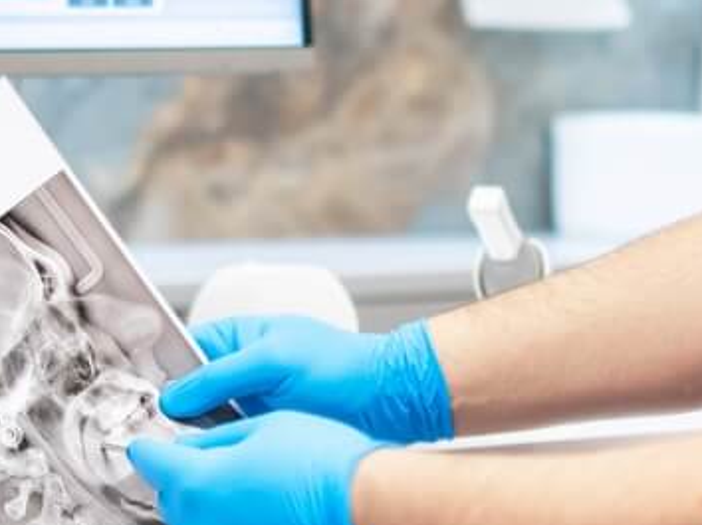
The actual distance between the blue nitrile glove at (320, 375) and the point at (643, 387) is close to 0.21 meters.
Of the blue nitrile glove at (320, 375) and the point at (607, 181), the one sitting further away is the point at (607, 181).
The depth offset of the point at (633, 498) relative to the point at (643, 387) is -0.47 meters.
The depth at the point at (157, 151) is 3.23 meters.
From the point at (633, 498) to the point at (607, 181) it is 1.94 meters.
